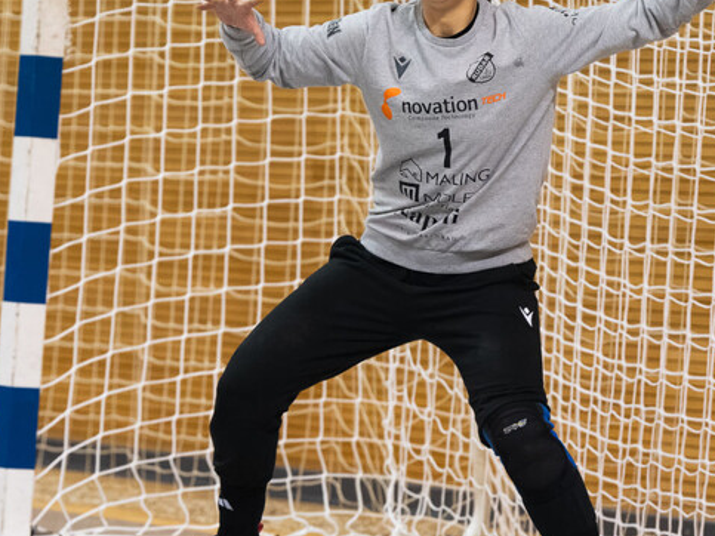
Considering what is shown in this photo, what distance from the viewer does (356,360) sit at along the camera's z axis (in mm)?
8454

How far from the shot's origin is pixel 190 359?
49.8 ft

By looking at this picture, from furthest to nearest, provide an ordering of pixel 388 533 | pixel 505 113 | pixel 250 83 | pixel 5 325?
1. pixel 250 83
2. pixel 388 533
3. pixel 5 325
4. pixel 505 113

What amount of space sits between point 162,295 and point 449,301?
738 centimetres

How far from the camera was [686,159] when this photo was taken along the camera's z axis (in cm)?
1226

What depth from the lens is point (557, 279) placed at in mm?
11343

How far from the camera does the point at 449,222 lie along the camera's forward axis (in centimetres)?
824

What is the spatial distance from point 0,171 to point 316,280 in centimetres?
823

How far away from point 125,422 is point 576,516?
747cm

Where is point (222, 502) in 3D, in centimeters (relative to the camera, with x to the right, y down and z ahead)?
(-34, 59, 880)

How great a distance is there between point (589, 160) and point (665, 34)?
274 centimetres

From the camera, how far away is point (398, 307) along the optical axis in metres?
8.32

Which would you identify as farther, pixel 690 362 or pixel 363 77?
pixel 690 362

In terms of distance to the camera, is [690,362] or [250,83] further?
[250,83]

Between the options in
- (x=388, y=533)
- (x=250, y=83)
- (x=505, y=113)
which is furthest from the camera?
(x=250, y=83)

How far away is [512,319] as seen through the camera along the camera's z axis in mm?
8211

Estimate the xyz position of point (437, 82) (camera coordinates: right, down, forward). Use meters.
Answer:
(0.19, -0.44, 8.26)

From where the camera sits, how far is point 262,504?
8870 millimetres

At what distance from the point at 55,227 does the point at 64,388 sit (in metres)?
0.73

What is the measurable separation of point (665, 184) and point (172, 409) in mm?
3606

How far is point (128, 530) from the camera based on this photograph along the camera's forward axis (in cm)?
1189

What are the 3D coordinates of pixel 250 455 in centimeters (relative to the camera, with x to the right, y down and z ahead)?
(-26, 45, 851)
